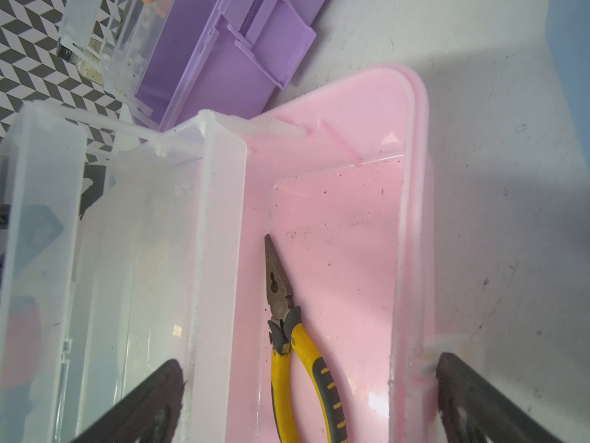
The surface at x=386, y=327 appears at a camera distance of 6.2 inches.
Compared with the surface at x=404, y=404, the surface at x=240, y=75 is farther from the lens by 4.8 inches.
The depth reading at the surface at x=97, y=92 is 21.3 inches.
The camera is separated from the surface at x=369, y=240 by 6.7 inches.
